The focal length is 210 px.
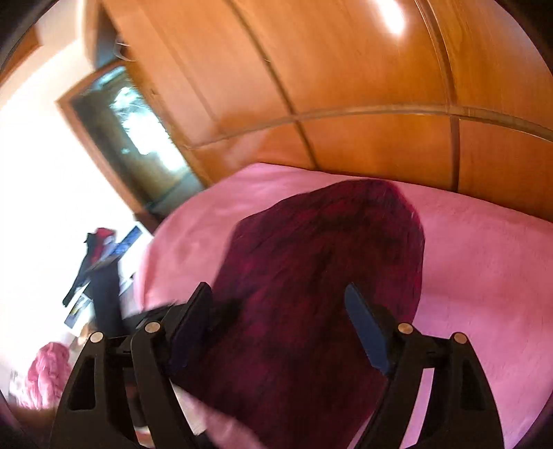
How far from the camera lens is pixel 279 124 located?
21.97 inches

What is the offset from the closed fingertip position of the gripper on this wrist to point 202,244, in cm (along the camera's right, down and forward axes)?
(-18.7, -0.8, 39.5)

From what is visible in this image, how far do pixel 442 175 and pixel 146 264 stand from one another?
0.767m

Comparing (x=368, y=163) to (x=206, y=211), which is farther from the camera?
(x=206, y=211)

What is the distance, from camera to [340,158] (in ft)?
1.677

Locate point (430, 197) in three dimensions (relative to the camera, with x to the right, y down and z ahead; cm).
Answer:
(27.5, -6.3, 30.8)

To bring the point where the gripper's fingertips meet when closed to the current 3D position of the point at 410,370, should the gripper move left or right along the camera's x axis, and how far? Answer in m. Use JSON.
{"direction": "right", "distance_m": 0.044}

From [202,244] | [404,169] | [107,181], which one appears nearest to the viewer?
[404,169]

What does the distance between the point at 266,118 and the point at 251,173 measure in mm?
194

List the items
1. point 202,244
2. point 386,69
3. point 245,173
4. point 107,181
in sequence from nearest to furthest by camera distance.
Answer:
point 386,69 < point 202,244 < point 245,173 < point 107,181

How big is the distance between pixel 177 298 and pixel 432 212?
0.516m

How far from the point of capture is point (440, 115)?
0.835 ft

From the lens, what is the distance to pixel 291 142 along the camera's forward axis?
0.586m

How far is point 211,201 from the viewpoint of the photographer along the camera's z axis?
26.37 inches

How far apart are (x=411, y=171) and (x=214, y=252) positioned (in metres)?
0.485

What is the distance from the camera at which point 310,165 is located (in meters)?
0.612

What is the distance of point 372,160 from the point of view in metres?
0.445

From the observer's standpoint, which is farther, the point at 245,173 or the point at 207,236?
the point at 245,173

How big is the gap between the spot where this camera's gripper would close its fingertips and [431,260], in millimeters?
249

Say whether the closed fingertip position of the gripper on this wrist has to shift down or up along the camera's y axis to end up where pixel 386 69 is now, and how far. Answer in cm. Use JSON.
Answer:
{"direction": "up", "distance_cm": 33.0}

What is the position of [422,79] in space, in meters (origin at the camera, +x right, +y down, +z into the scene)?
(0.249, -0.259, 0.226)

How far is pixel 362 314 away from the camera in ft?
0.322

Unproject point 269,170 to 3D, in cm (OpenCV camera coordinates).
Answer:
(-2.1, -19.9, 66.6)

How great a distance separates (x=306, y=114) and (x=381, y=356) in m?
0.538

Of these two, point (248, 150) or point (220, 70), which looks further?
point (248, 150)

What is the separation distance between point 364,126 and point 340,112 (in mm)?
62

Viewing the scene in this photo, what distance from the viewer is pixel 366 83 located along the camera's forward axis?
0.315 m
